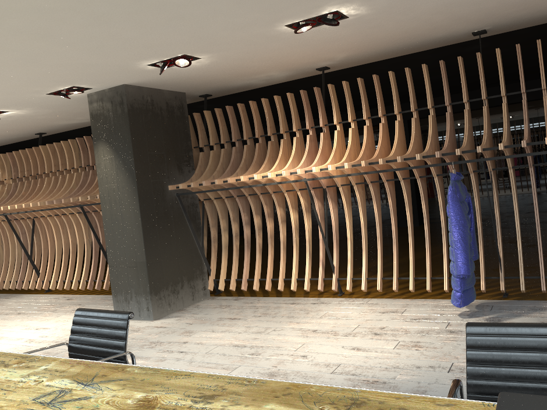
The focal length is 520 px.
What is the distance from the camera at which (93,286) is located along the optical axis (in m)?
9.08

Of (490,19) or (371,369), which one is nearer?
(371,369)

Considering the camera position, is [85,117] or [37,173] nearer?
[85,117]

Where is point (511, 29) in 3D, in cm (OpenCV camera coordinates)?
(257, -189, 552)

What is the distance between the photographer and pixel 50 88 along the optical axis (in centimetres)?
570

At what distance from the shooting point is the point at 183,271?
6.58 metres

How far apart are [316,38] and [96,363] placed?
3696mm

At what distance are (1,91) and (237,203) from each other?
10.3 feet

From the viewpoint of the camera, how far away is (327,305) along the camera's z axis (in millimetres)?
5814

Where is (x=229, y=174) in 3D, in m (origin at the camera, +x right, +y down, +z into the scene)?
(-0.57, -0.40, 6.64)

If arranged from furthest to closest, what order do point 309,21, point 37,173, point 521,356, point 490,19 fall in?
point 37,173 > point 490,19 > point 309,21 > point 521,356

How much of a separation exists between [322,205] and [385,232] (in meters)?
5.63

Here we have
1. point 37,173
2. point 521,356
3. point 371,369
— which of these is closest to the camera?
point 521,356

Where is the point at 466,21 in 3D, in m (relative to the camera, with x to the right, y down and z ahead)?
(1.87, -1.78, 4.95)

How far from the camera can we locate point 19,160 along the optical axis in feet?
29.8

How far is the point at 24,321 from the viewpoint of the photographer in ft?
22.5

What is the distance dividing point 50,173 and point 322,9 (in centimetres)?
639

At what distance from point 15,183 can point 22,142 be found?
7.39 feet

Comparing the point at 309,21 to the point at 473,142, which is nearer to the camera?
the point at 309,21

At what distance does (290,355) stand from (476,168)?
112 inches

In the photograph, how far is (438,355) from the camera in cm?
395

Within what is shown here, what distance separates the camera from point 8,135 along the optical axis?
349 inches

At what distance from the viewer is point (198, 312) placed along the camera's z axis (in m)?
6.21
